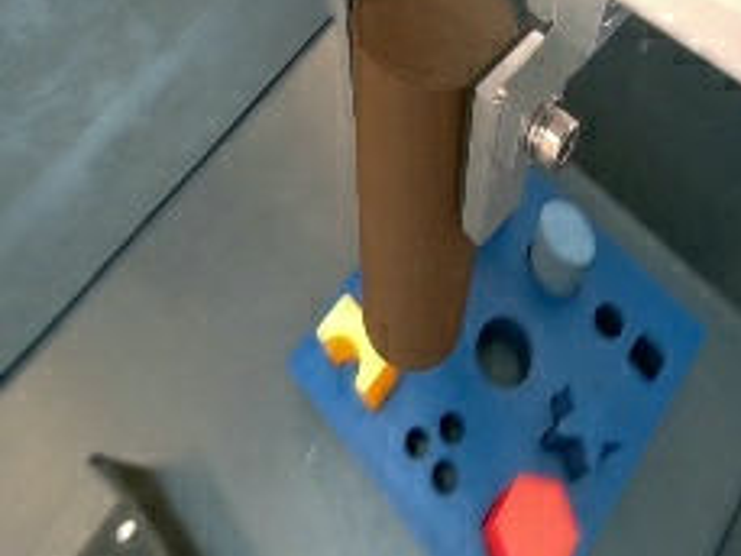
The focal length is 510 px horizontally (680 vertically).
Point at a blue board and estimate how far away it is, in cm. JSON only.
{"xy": [609, 360], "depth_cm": 37.6}
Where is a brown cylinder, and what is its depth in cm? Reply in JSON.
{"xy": [425, 33], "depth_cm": 11.6}
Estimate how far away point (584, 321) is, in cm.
38.7
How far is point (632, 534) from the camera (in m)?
0.383
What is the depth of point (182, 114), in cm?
50.3
